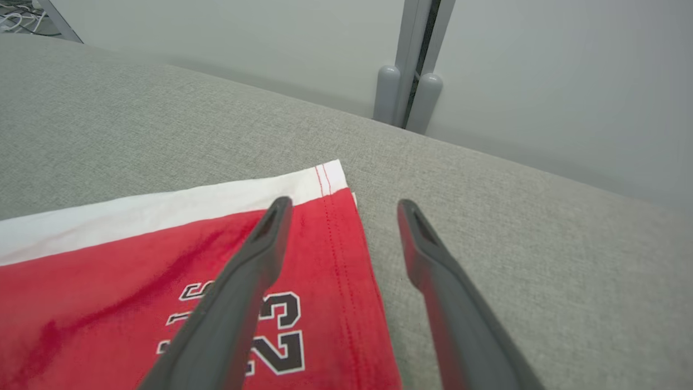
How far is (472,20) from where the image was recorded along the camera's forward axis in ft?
1.18

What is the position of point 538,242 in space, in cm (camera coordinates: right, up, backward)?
(12.9, -3.2, -18.1)

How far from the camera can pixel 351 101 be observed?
0.54 metres

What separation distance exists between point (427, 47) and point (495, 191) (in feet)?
1.00

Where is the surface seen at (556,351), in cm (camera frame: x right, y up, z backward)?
(11.3, -8.5, -14.4)

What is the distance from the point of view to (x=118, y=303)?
0.13 metres

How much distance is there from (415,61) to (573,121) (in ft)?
0.87

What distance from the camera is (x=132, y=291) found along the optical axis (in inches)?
5.61

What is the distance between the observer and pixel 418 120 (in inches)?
21.09

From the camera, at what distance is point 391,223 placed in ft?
0.59

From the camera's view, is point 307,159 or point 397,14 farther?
point 397,14

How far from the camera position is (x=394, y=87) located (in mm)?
483

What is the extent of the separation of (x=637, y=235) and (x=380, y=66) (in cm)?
40.1

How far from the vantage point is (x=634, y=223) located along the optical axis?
0.20m

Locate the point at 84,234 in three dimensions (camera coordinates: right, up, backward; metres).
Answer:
(-0.160, -0.024, -0.162)

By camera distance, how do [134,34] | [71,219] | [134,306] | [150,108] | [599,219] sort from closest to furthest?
[134,306]
[71,219]
[599,219]
[150,108]
[134,34]

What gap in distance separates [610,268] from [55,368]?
312 mm

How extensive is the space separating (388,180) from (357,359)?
4.59 inches

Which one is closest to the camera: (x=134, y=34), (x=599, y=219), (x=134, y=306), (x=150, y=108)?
(x=134, y=306)

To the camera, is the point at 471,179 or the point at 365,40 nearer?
the point at 471,179

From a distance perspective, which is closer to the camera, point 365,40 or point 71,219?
point 71,219

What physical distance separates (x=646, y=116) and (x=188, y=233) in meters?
0.58

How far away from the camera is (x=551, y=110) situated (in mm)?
416
